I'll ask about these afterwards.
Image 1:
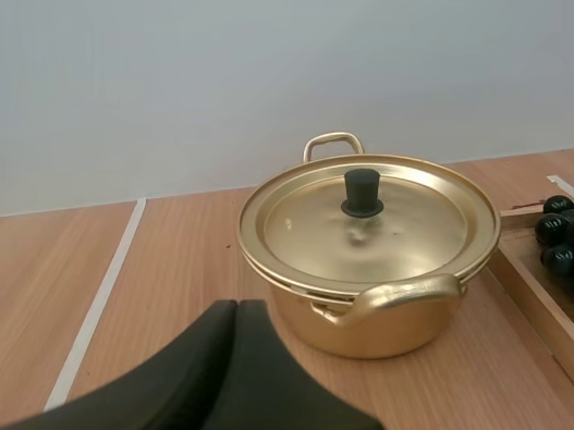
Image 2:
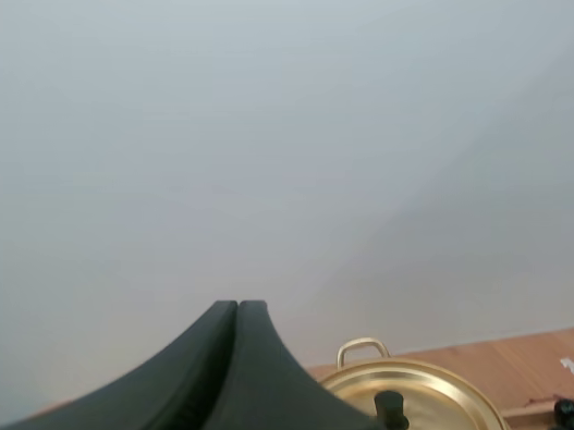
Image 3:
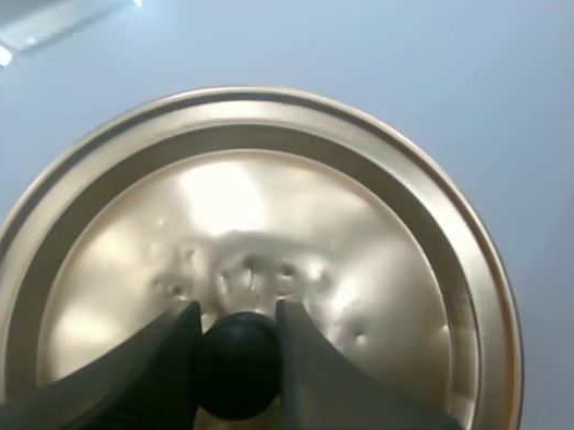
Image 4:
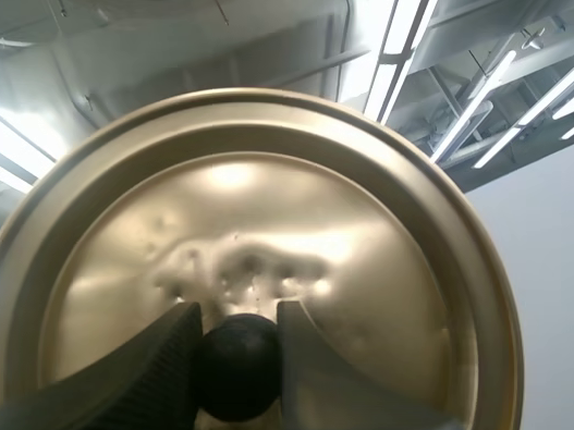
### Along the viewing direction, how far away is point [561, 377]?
Approximately 50.0 centimeters.

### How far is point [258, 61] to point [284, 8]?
Approximately 28.2 centimeters.

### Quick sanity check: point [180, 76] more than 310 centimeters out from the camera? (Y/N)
N.

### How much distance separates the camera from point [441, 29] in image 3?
Approximately 44.1 centimeters.

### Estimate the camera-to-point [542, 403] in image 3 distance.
Approximately 51.4 centimeters.

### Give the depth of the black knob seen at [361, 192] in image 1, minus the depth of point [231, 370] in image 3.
15.9 centimeters.

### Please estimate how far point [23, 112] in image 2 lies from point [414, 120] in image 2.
Approximately 42.3 centimeters.

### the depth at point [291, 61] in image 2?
Approximately 44.7 centimeters.

